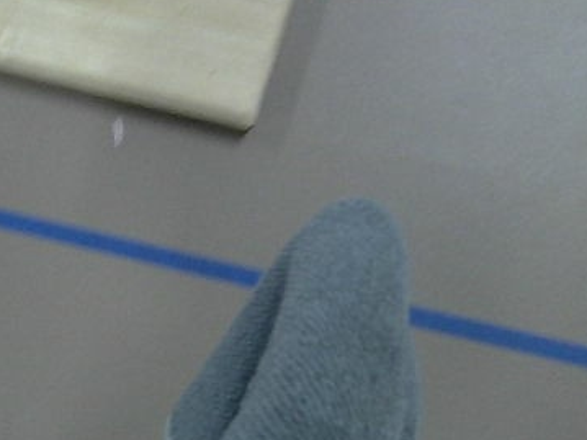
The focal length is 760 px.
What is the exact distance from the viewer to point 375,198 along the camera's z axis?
15.65 inches

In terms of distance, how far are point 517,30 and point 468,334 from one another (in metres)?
0.162

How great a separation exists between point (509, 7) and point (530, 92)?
48mm

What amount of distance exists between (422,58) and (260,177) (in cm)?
10.6

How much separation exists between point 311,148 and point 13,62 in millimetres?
170

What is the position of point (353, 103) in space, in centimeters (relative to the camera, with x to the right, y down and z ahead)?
(3.2, -6.1, 40.9)

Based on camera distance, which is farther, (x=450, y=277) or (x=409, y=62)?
(x=409, y=62)

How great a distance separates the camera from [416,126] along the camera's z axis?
15.95 inches

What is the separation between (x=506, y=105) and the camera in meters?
0.405

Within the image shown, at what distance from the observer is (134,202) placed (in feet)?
1.323

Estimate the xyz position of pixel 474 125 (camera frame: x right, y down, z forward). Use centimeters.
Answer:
(9.3, -4.9, 40.4)

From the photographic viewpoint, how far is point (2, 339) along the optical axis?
390 millimetres

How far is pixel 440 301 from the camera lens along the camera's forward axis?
1.263 ft

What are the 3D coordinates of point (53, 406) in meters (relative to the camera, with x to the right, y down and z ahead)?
(-0.125, 0.097, 0.382)

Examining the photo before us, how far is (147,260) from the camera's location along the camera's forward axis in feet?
1.299

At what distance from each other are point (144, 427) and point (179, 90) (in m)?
0.177

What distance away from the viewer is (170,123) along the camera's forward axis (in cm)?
41.2

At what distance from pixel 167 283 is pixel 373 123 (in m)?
0.137

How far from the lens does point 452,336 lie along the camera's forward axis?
0.381m
